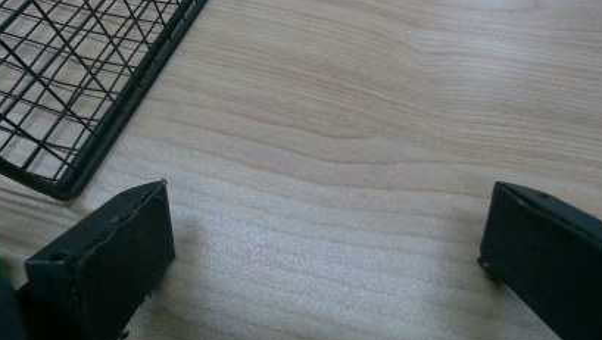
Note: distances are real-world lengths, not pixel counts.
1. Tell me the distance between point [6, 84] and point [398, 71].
0.154 m
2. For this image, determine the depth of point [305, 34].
0.137 m
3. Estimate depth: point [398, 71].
0.128 m
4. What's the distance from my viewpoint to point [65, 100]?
0.120 m
